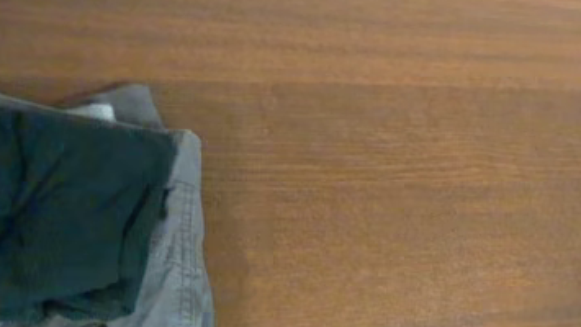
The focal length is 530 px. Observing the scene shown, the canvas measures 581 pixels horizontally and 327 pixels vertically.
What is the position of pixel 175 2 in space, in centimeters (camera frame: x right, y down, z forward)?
(-10.4, -15.0, 51.8)

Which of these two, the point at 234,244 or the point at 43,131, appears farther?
the point at 234,244

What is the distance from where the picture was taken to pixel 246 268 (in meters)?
0.422

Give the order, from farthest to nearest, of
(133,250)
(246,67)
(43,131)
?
(246,67), (43,131), (133,250)

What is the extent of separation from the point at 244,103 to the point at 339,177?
0.349 feet

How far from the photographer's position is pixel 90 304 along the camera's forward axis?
0.332 meters

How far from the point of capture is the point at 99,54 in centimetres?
48.6

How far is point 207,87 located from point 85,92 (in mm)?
96

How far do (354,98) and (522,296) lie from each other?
0.233 metres

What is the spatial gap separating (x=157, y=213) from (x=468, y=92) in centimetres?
31.8

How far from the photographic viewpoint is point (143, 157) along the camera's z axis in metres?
0.377

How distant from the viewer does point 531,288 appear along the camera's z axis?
43.6cm

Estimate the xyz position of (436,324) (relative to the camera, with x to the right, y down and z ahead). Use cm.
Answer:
(11.7, 13.1, 41.6)

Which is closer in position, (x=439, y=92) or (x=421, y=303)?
(x=421, y=303)

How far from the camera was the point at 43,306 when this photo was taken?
13.41 inches

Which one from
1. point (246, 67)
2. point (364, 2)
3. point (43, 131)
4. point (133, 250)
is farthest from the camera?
point (364, 2)

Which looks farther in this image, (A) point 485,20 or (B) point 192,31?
(A) point 485,20

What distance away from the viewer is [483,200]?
1.529ft

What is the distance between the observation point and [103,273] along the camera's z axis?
32.0 cm

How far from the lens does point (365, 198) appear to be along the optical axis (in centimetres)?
45.6

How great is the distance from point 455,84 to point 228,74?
0.724 feet

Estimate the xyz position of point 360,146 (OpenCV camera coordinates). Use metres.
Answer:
(0.064, -0.015, 0.476)

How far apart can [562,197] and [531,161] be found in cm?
4.5
